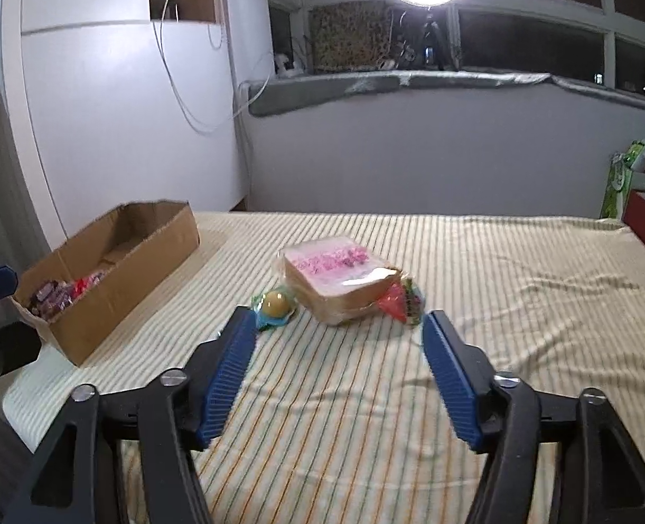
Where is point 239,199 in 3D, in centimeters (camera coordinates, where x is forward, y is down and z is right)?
(91.7, -17.8, -24.3)

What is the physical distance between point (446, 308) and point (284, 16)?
4.792ft

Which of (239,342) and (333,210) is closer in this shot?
(239,342)

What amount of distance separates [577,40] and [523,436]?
182.1cm

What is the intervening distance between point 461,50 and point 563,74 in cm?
54.7

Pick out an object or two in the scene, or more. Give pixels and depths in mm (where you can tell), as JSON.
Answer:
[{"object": "open cardboard box", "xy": [134, 261], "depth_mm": 313}, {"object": "green bag", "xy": [623, 185]}, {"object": "yellow ball", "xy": [274, 305], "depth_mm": 294}, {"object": "white cabinet", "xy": [124, 108], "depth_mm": 461}]

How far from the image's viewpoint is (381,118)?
29.64 inches

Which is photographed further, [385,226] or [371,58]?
[371,58]

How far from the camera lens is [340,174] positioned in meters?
0.87

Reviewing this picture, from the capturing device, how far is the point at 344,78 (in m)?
0.72

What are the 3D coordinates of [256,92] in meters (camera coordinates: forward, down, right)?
(0.790, -0.457, -0.186)

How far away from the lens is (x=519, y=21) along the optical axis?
3.210 ft

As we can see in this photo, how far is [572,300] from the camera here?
25.3cm

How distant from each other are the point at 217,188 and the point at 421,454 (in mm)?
778

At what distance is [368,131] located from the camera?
2.562 ft

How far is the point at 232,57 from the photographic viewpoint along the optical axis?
0.75 meters

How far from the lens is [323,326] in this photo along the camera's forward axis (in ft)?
0.94

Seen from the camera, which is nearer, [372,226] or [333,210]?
[372,226]
